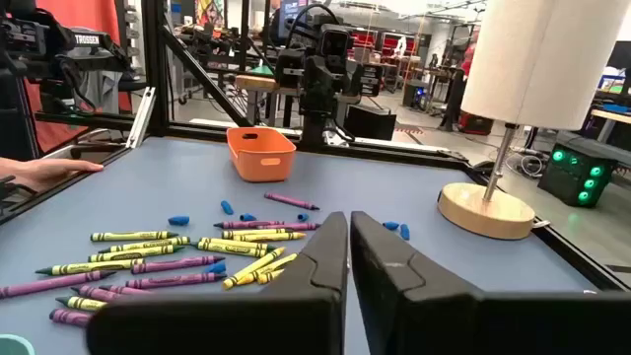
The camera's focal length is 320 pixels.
how much further does the gripper need to advance to be level with the purple-pink crayon at 191,279
A rough figure will do. Answer: 16 cm.
What is the distance between the camera and the pink crayon at 69,317? A rough figure will do. Answer: 26 cm.
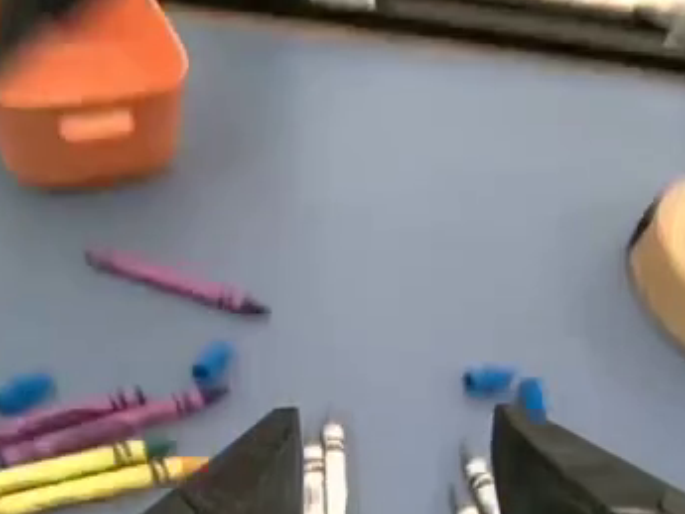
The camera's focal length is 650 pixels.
how much further does the gripper need to advance to be level with the yellow crayon at 10,507
A rough figure will do. Answer: 10 cm.
What is the distance between the camera and the orange tray at 82,100? A rough figure will do. Answer: 29 cm.
